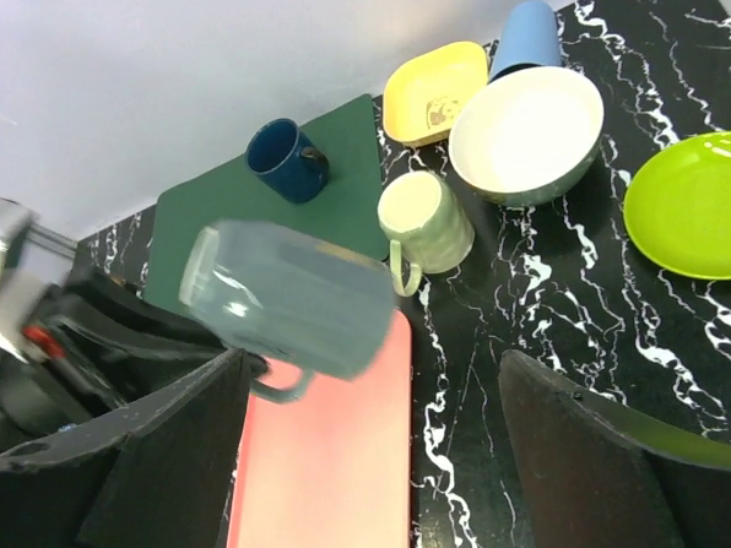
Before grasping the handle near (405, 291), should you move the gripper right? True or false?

true

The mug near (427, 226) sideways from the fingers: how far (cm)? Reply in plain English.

5.1 centimetres to the right.

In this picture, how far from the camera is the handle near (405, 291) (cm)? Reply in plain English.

It's about 53.8 centimetres away.

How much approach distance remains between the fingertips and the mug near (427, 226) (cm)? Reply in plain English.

Close to 28.3 centimetres.

